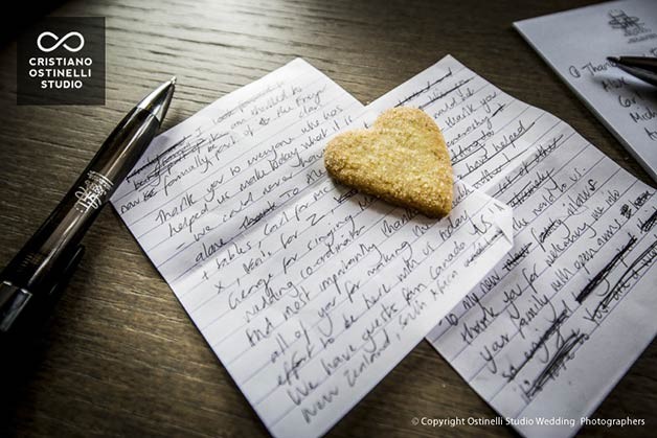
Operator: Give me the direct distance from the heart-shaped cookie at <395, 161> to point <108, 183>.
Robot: About 9.8 cm apart.
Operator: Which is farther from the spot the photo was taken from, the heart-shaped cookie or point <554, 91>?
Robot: The more distant is point <554, 91>.
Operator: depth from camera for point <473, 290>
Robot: Approximately 16.6 cm.
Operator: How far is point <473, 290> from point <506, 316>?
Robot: Around 1.3 cm, point to point.
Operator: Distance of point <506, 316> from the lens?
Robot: Around 16.1 cm.
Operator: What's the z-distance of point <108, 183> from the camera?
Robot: Looks like 17.6 cm.
